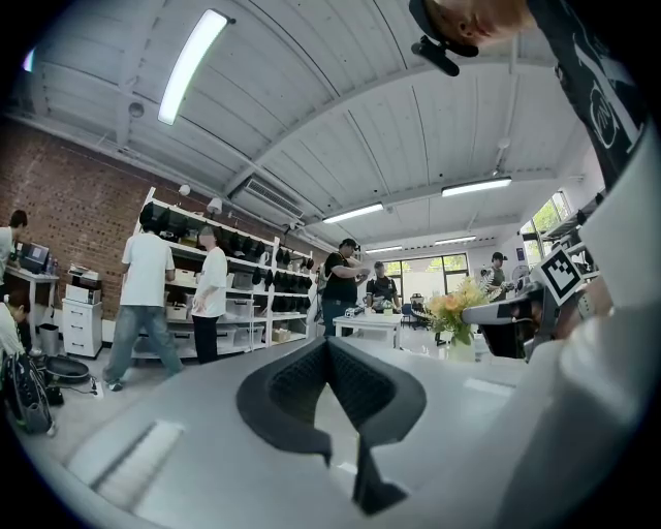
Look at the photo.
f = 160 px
Could you estimate how far the spot at pixel 336,301 is from the camera?
1.64 metres.
Quick one: depth of the spot at pixel 212,197?
2.28 metres.
Need depth of the spot at pixel 422,187 from the camera.
2.49 metres.
